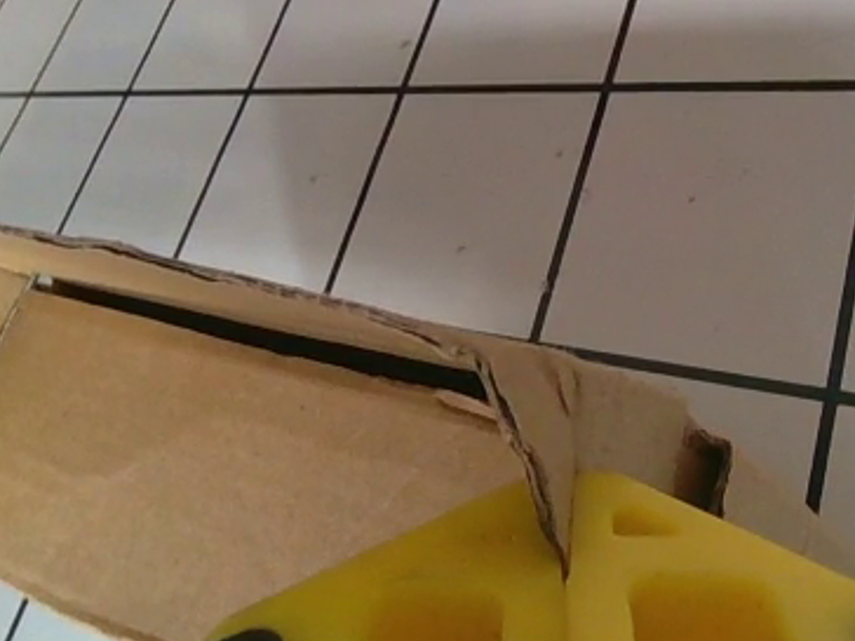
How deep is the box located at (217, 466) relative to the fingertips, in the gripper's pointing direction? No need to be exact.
Roughly 4 centimeters ahead of the tips.
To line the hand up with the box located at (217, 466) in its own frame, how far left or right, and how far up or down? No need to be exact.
Shift 5 centimeters left and 3 centimeters down.
